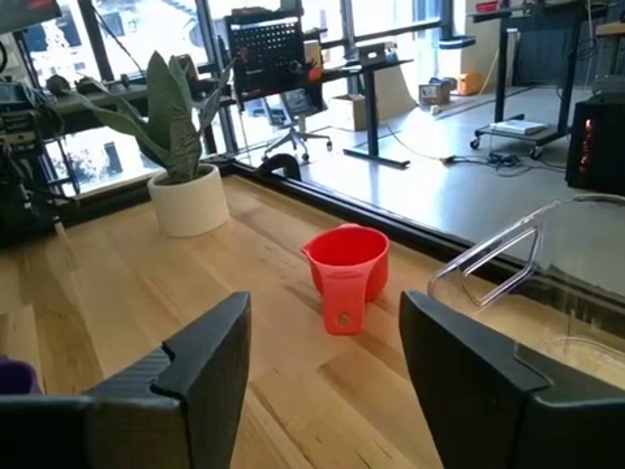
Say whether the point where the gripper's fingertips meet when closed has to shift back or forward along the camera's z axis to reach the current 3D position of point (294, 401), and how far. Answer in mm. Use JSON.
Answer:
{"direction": "forward", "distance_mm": 187}

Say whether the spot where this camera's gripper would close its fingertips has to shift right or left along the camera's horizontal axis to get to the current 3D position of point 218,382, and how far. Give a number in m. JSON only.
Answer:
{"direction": "left", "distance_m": 0.021}

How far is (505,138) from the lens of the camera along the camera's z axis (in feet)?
11.322

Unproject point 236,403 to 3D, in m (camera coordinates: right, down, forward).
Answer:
(-0.016, 0.035, 0.086)

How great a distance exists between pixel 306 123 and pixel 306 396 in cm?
387.7

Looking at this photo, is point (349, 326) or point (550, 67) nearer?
point (349, 326)

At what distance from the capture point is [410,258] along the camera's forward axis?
0.450 m

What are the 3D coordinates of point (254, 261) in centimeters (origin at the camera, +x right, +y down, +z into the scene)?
(-6.7, 3.1, 48.6)

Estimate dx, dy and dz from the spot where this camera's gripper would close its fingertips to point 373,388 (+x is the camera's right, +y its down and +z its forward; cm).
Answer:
(3.8, 9.0, 19.1)

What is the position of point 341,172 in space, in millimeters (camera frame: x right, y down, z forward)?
(224, -483, 3312)

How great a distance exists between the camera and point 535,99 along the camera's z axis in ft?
13.266

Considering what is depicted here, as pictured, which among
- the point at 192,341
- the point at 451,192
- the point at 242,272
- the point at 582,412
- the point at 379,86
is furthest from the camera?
the point at 379,86

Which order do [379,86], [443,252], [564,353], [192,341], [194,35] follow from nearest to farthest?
[192,341] < [564,353] < [443,252] < [194,35] < [379,86]

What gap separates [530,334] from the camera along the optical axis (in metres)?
0.330

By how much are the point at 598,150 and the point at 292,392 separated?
2.775 metres

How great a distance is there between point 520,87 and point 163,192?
192.02 inches

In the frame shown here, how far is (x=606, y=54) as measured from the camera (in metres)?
2.683

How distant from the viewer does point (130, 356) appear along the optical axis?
359 millimetres

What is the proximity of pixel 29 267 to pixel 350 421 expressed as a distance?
0.488m

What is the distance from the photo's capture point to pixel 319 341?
0.349m

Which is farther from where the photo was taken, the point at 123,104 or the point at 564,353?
the point at 123,104

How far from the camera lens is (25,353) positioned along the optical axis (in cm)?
37.9

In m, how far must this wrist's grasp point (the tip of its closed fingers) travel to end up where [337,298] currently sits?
0.226

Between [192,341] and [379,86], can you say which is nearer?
[192,341]

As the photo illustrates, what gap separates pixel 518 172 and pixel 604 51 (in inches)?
33.97

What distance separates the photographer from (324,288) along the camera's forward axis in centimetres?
34.2

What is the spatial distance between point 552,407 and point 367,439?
23.3 centimetres
